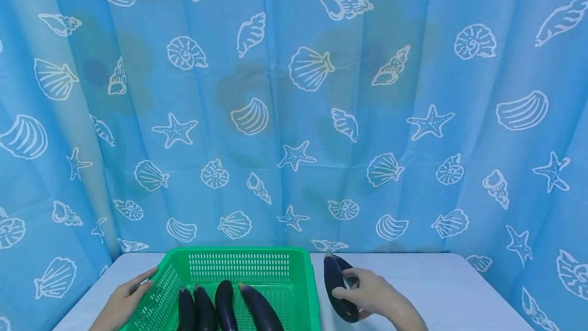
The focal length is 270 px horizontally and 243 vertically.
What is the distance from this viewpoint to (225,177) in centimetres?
69.6

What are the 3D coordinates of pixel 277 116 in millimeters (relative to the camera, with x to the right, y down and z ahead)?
(-40, -123, 615)

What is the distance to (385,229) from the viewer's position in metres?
0.763

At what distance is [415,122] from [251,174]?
0.421m

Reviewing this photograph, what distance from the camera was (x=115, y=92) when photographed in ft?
1.916

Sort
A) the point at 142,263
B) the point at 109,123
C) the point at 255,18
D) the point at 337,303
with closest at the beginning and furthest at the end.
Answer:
the point at 337,303 → the point at 255,18 → the point at 109,123 → the point at 142,263

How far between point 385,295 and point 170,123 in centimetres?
58.1

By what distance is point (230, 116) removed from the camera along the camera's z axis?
2.045 ft

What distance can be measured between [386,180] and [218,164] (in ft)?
1.439

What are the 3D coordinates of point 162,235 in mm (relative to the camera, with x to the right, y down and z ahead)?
(-383, 224, 742)

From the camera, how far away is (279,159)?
656 mm

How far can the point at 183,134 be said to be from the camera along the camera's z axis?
2.070 feet

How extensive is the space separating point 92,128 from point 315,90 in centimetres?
56.2

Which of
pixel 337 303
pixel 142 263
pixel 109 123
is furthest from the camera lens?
pixel 142 263

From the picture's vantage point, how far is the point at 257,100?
606 millimetres

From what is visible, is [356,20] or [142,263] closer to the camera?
[356,20]

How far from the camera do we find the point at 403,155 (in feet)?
2.280

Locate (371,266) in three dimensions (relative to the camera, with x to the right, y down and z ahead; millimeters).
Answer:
(210, 306, 741)

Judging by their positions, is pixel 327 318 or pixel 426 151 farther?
pixel 426 151

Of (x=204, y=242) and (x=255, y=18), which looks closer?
(x=255, y=18)

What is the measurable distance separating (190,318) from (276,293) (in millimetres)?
202

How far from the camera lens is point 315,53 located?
0.585m

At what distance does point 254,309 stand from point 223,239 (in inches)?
10.43
